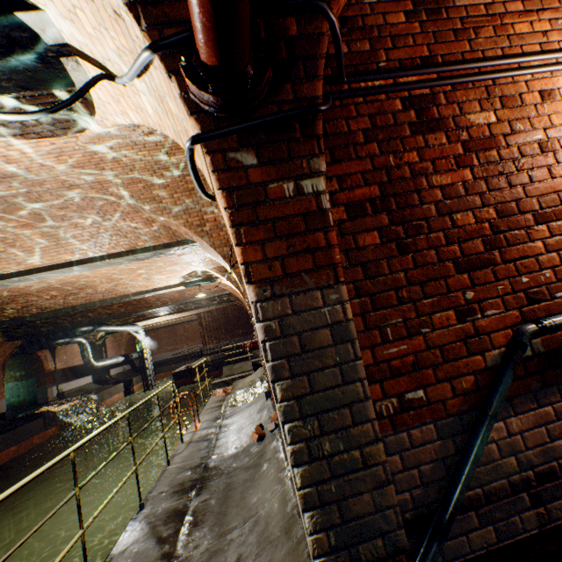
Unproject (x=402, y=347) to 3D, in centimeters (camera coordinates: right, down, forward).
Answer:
(67, 37, 156)

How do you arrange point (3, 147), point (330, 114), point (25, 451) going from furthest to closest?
point (25, 451) > point (3, 147) > point (330, 114)

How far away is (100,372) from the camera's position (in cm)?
2469

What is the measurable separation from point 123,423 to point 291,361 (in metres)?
27.2

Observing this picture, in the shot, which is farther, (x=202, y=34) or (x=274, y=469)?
(x=274, y=469)

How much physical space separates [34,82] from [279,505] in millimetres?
4161

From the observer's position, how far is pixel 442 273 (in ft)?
5.41

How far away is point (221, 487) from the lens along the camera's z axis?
3672mm

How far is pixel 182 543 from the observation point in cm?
286

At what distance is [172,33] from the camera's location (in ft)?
4.14

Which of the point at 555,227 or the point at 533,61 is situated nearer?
the point at 555,227

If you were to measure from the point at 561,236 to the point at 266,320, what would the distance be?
6.39 feet

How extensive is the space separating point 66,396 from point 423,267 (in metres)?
24.8

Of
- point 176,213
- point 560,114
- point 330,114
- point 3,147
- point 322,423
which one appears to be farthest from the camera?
point 176,213

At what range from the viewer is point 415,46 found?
1896mm

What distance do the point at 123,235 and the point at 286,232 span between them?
5775mm

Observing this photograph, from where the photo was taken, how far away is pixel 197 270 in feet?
35.1

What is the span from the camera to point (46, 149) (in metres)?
3.38

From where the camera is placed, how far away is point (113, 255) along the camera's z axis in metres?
6.45

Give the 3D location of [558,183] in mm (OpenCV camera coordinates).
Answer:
(1812, -638, 1832)

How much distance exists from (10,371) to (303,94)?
26.6m

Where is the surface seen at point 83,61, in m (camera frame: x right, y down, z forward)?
(-1.46, -1.63, 2.09)
